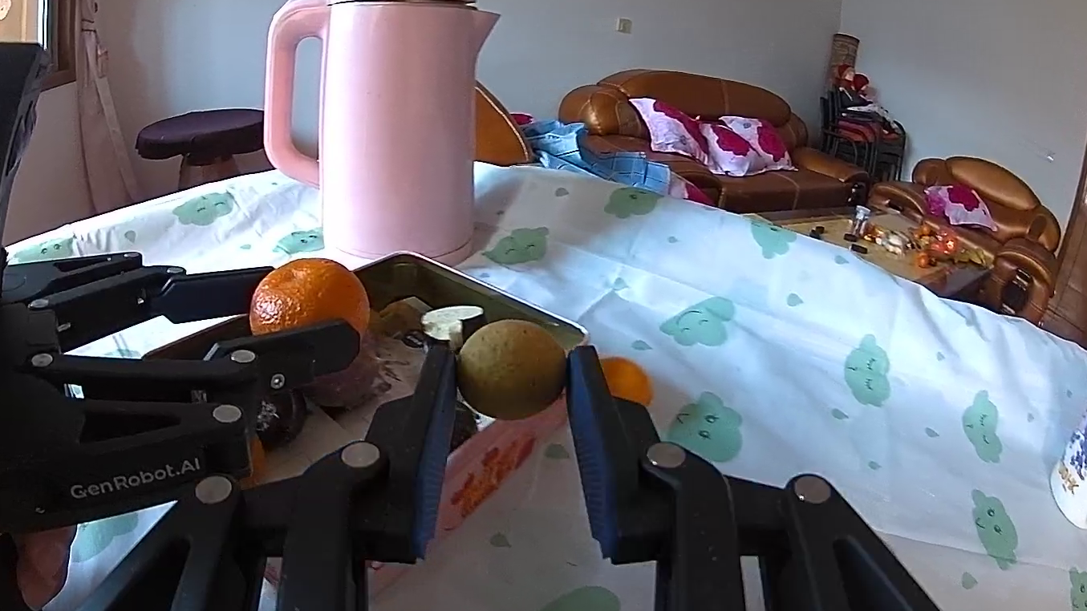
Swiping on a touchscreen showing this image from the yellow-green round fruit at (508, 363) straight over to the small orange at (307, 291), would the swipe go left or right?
Left.

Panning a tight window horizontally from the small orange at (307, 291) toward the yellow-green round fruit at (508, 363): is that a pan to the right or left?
Right.

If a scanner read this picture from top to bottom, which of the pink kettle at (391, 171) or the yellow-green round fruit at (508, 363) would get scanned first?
The pink kettle.

